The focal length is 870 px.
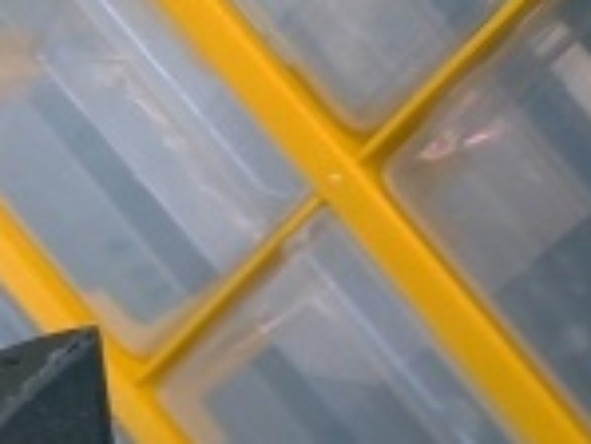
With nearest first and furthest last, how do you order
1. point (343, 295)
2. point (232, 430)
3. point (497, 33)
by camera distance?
1. point (497, 33)
2. point (343, 295)
3. point (232, 430)

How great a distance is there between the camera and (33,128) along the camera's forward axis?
24.9 cm

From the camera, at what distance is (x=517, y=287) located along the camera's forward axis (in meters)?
0.191

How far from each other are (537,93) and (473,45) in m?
0.017

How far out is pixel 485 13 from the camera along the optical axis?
7.22 inches

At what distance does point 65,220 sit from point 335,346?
8.6 centimetres

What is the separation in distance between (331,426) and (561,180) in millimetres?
89

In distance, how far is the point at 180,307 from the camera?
0.780 ft

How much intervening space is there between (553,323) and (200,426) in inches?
4.14

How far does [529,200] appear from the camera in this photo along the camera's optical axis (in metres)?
0.186

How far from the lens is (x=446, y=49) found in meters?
0.189

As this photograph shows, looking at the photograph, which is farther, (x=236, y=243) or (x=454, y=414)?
(x=236, y=243)

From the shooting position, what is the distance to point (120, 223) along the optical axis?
0.241 m

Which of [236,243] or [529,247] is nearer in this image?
[529,247]

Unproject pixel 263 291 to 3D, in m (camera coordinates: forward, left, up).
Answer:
(0.223, 0.007, -0.018)

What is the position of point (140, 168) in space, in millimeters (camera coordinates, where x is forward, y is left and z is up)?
(234, 39, 13)

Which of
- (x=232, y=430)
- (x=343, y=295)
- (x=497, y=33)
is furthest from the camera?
(x=232, y=430)

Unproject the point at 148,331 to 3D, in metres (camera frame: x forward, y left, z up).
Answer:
(0.244, 0.039, -0.031)

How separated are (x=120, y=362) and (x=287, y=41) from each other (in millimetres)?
102

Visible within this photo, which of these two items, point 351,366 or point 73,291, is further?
point 73,291

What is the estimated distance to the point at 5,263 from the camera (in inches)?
9.98

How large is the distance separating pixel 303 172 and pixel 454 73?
1.68 inches

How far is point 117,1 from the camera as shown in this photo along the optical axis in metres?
0.220
